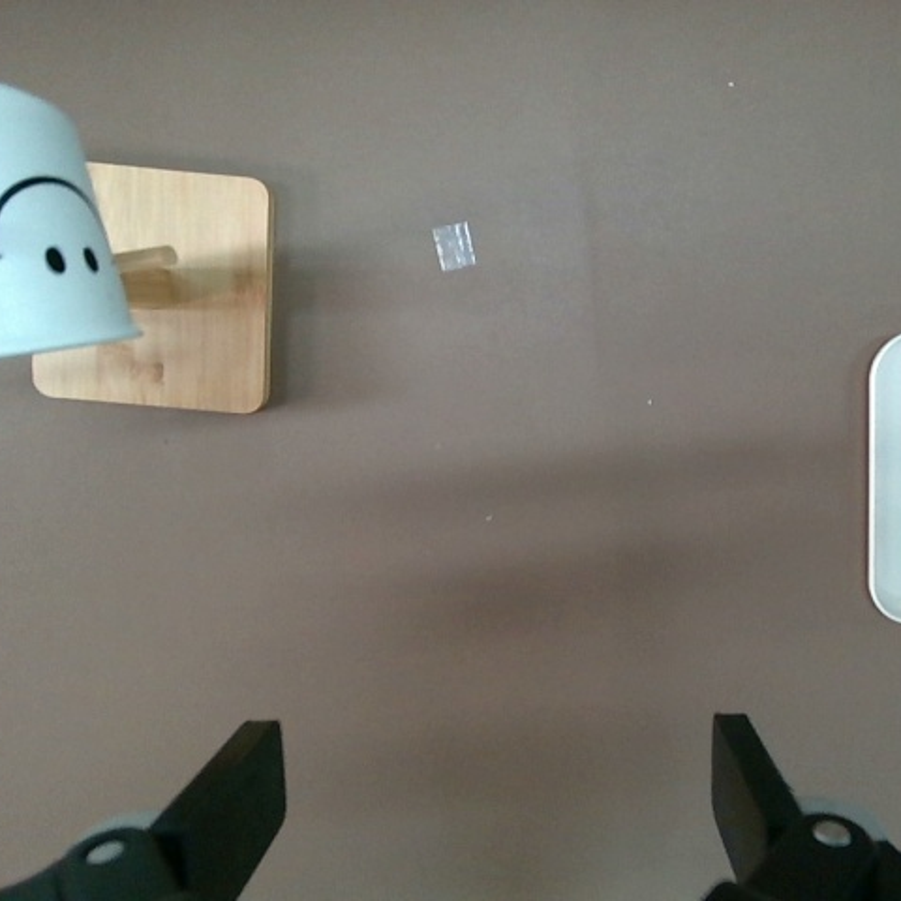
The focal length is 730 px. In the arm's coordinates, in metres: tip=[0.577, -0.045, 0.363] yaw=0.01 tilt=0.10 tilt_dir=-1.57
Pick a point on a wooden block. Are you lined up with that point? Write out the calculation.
Wooden block: pixel (201, 310)
Going straight down, the gripper lands at: (534, 448)
Gap right in the picture: about -0.226 m
Gap up in the picture: about 0.103 m
Picture right, in the arm's axes = (cos(yaw), sin(yaw)) = (cos(0.01), sin(0.01)) = (1.000, 0.010)
Picture up, in the arm's axes = (-sin(yaw), cos(yaw)) = (-0.010, 1.000)
Move = gap right * picture right + gap up * picture up = -0.226 * (1.000, 0.010) + 0.103 * (-0.010, 1.000) = (-0.227, 0.101) m
Goal = tip + move = (0.577, -0.045) + (-0.227, 0.101) = (0.350, 0.056) m
Length of the move = sqrt((-0.227)^2 + 0.101^2) = 0.248 m
Lined up (within 0.02 m)? 0.248 >= 0.02, so no
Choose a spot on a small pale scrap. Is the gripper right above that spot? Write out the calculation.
Small pale scrap: pixel (453, 239)
Going straight down, the gripper lands at: (534, 448)
Gap right in the picture: about -0.053 m
Gap up in the picture: about 0.148 m
Picture right, in the arm's axes = (cos(yaw), sin(yaw)) = (cos(0.01), sin(0.01)) = (1.000, 0.010)
Picture up, in the arm's axes = (-sin(yaw), cos(yaw)) = (-0.010, 1.000)
Move = gap right * picture right + gap up * picture up = -0.053 * (1.000, 0.010) + 0.148 * (-0.010, 1.000) = (-0.054, 0.147) m
Goal = tip + move = (0.577, -0.045) + (-0.054, 0.147) = (0.523, 0.102) m
Length of the move = sqrt((-0.054)^2 + 0.147^2) = 0.157 m
Lined up (within 0.02 m)? 0.157 >= 0.02, so no
